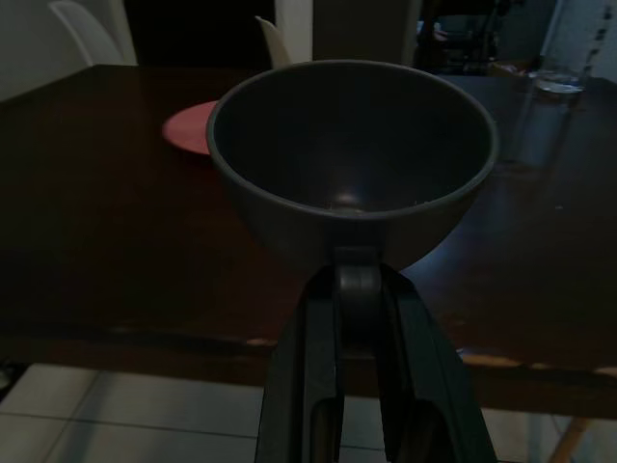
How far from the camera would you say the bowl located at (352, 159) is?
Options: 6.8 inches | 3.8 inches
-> 6.8 inches
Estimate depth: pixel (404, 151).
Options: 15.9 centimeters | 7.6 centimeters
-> 15.9 centimeters
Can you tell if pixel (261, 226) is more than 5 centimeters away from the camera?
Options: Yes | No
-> Yes
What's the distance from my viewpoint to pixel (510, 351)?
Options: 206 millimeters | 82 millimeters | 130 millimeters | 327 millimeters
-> 206 millimeters
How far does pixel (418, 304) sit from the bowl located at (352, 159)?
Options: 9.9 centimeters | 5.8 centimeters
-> 9.9 centimeters
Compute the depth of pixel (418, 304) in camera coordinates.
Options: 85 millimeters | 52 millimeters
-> 85 millimeters
